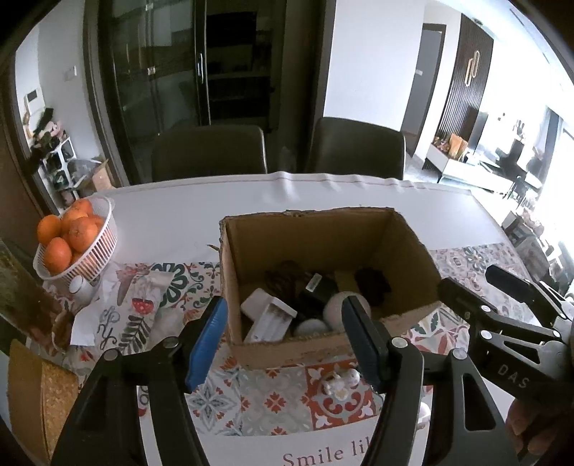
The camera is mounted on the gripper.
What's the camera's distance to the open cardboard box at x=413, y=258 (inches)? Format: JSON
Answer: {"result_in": 9.9}
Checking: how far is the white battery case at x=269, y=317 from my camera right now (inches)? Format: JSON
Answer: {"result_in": 10.6}
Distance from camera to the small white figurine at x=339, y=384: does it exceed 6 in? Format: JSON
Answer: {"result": true}
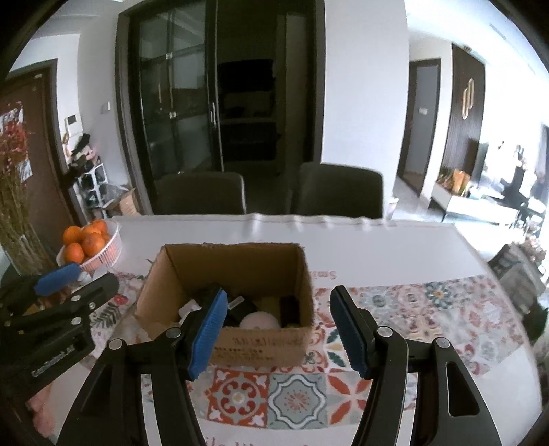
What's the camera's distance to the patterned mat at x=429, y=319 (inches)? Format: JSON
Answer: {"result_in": 13.8}
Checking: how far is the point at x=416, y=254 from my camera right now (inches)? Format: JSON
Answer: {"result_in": 20.5}
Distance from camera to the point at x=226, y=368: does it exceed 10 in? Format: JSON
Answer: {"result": true}
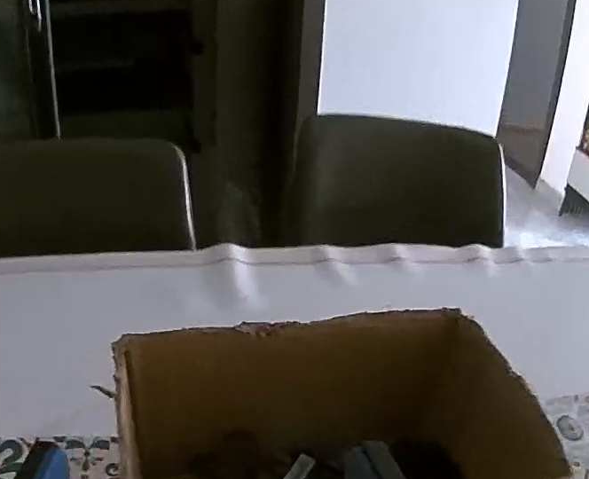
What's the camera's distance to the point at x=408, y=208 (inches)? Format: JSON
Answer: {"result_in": 35.5}
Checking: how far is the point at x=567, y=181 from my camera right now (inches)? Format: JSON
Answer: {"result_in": 108.1}
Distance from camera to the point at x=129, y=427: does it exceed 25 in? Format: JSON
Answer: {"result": false}
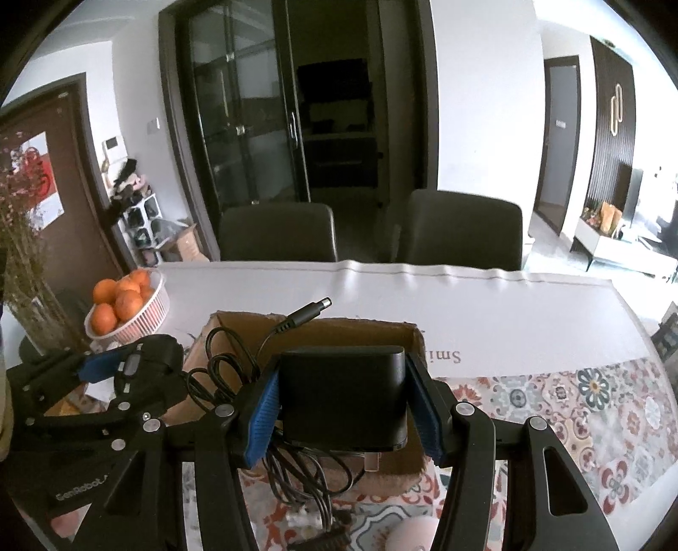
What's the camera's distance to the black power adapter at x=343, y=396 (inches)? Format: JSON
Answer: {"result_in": 4.1}
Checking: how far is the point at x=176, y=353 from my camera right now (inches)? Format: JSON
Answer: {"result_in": 5.2}
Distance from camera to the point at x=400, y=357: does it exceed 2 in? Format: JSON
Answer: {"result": true}
